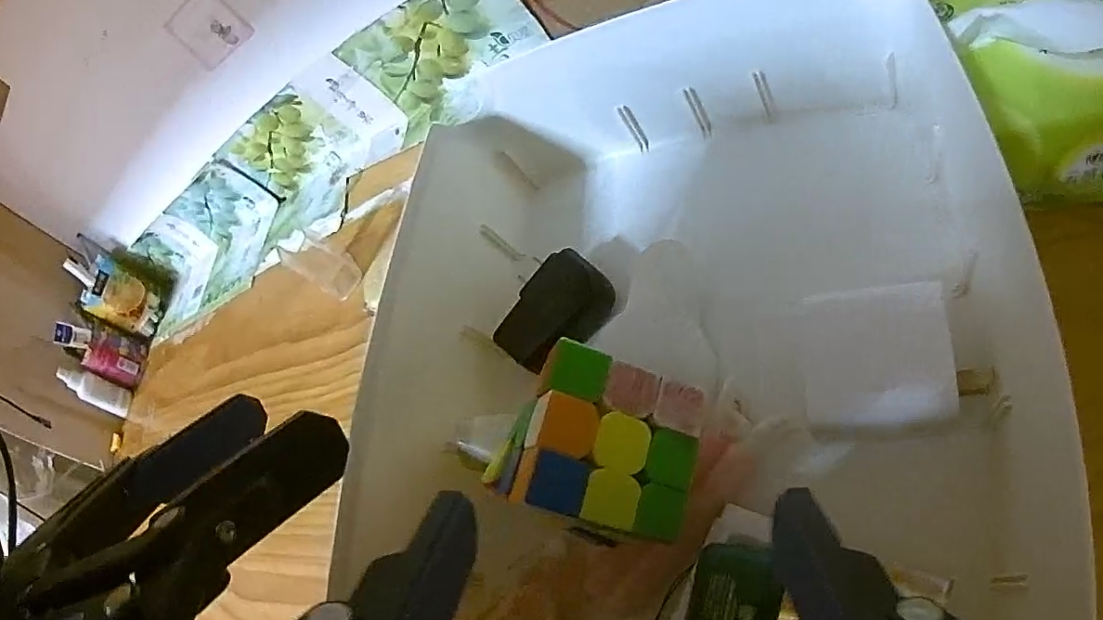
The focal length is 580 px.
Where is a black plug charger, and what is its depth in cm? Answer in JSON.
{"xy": [553, 314], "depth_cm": 27.0}
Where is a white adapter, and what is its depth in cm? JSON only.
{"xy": [883, 355], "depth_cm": 18.8}
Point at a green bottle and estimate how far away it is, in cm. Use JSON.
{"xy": [734, 606], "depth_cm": 14.8}
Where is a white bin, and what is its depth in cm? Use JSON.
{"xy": [1055, 402], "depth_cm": 11.5}
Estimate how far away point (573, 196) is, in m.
0.33
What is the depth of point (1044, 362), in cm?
12.2
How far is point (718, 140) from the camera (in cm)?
29.6
